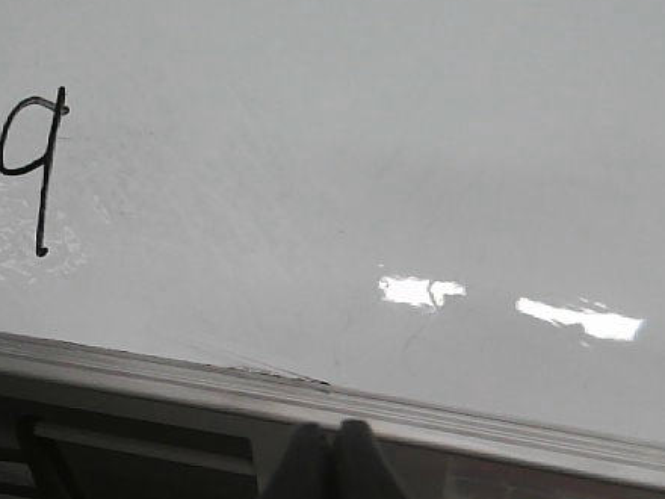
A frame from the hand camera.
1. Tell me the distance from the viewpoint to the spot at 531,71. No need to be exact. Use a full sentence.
The photo places the spot at 531,71 at a depth of 306 millimetres.
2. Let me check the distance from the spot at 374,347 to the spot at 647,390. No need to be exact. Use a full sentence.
The Euclidean distance from the spot at 374,347 to the spot at 647,390 measures 112 millimetres.
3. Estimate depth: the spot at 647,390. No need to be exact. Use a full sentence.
The spot at 647,390 sits 299 millimetres from the camera.
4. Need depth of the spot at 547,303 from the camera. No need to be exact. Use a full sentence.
The depth of the spot at 547,303 is 306 millimetres.
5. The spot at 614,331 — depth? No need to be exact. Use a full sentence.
From the lens, the spot at 614,331 is about 301 millimetres away.
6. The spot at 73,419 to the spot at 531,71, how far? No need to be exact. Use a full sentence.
Going straight from the spot at 73,419 to the spot at 531,71 covers 332 millimetres.
